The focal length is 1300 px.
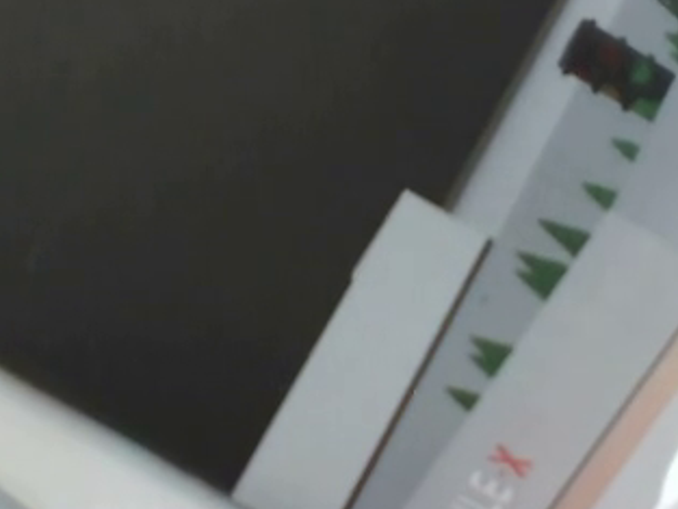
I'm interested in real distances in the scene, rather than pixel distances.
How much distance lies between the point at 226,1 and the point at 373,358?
4.7 cm

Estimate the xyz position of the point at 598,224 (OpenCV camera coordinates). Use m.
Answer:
(0.030, -0.004, 0.149)

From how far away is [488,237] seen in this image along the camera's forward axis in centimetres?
14.9

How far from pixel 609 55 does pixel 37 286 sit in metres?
0.071

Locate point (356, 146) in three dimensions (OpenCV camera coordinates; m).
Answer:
(0.002, -0.013, 0.154)

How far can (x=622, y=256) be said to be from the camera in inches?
5.79

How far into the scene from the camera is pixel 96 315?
15.2 cm

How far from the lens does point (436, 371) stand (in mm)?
145

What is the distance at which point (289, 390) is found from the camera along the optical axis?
5.76 inches

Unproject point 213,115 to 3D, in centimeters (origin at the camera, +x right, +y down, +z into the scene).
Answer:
(-1.5, -1.6, 15.7)

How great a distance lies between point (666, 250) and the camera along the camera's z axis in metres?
0.147

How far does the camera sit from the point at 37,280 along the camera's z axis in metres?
0.153

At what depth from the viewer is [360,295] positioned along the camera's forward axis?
148mm

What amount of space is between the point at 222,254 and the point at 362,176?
0.019 meters

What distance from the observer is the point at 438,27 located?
0.517 ft

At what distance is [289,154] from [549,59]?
0.107 feet

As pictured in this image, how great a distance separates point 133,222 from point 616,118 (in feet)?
0.188
